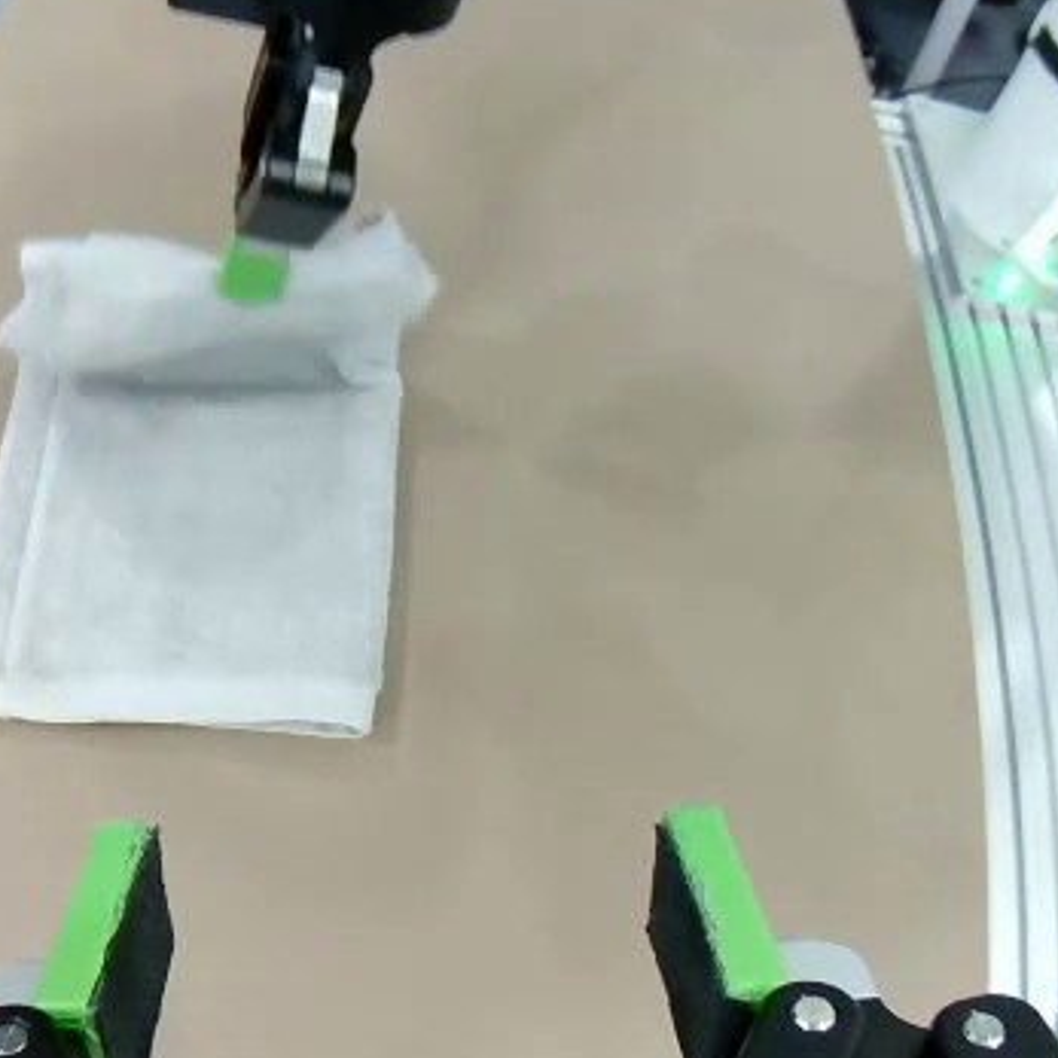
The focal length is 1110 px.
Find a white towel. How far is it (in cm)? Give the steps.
Location: (184, 544)
Edge pixels: (1, 448), (394, 502)
Span in pixels = √((394 − 1)² + (502 − 448)²) = 397 px
Actual span ≈ 19.0 cm
Depth = focal length × actual span / span in pixels = 1110 × 19.0 / 397 = 53.1 cm
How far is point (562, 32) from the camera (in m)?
0.67
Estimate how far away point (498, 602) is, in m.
0.48
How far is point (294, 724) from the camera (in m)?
0.45
